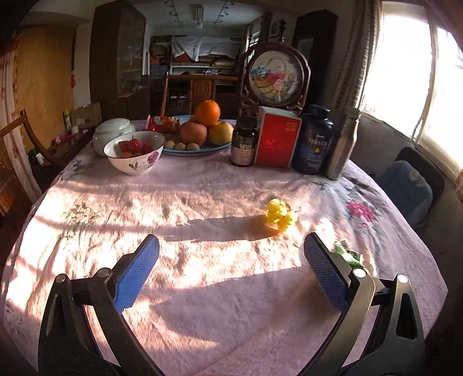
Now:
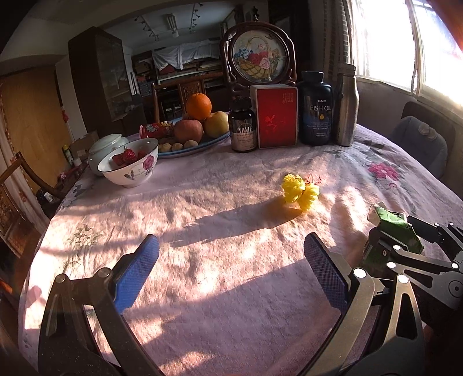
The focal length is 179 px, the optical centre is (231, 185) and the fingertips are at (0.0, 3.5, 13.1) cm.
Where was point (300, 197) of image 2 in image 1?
[280, 221]
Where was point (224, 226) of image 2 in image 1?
[211, 231]
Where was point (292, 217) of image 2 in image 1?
[269, 235]
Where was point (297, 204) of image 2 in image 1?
[276, 225]
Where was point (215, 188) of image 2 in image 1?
[208, 195]
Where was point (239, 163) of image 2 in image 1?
[233, 176]
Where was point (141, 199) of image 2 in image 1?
[140, 190]
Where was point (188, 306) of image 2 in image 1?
[173, 292]
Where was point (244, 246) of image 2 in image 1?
[226, 251]
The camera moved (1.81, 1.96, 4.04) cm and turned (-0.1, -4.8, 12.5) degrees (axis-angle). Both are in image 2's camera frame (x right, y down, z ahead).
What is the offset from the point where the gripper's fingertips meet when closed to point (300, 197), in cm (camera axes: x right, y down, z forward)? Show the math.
In image 1: (280, 221)
Lens distortion: small
Without the rotation = (280, 221) rotated by (0.1, 4.8, -12.5) degrees = (303, 208)
Parallax in y = 208 − 197 = 11 px
Pixels from centre = 208 − 185 = 23 px
Depth = (focal length × move down − pixels from centre × move ahead) ÷ parallax = (179 × 1.96 − 23 × 4.04) ÷ 11 = (350.84 − 92.92) ÷ 11 = 257.92 ÷ 11 = 23.4 cm
Right of the camera ≈ 9.6 cm
Down from the camera ≈ 1.7 cm
From the fingertips = (right, down, depth) − fingertips = (9.6, 1.7, 23.4) − (0.0, 3.5, 13.1) = (9.6, -1.8, 10.3) cm
Between the fingers? no
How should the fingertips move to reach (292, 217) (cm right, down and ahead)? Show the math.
In image 1: (269, 235)
Lens distortion: small
Without the rotation = (269, 235) rotated by (0.1, 4.8, -12.5) degrees = (295, 225)
Parallax in y = 225 − 217 = 8 px, too small to triangulate
Depth by eye ≈ 23.3 cm
Right of the camera ≈ 8.3 cm
Down from the camera ≈ 4.5 cm
From the fingertips = (right, down, depth) − fingertips = (8.3, 4.5, 23.3) − (0.0, 3.5, 13.1) = (8.3, 1.0, 10.2) cm
Between the fingers? no
